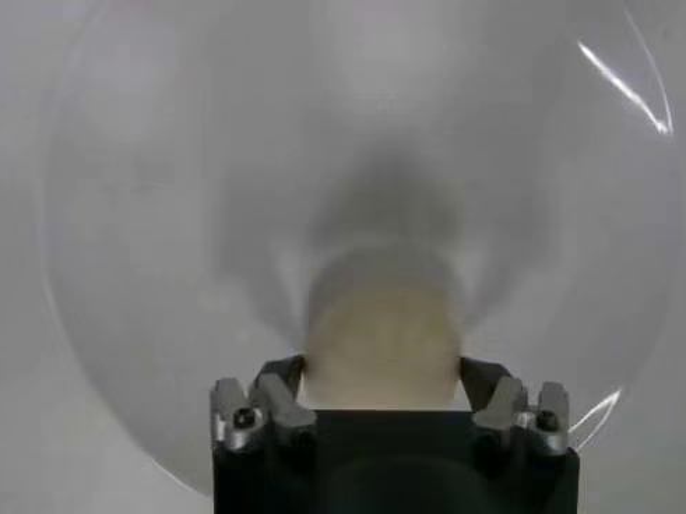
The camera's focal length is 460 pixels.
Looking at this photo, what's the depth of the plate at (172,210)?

Roughly 23.4 centimeters from the viewpoint.

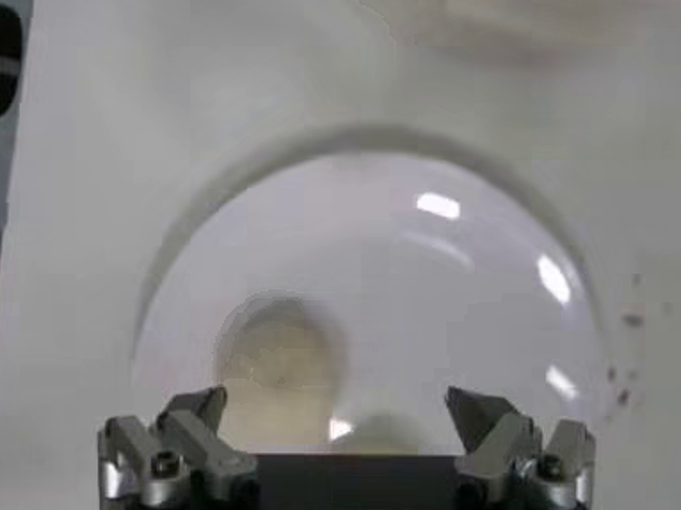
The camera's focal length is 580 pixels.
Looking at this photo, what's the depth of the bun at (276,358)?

Roughly 39.2 centimeters from the viewpoint.

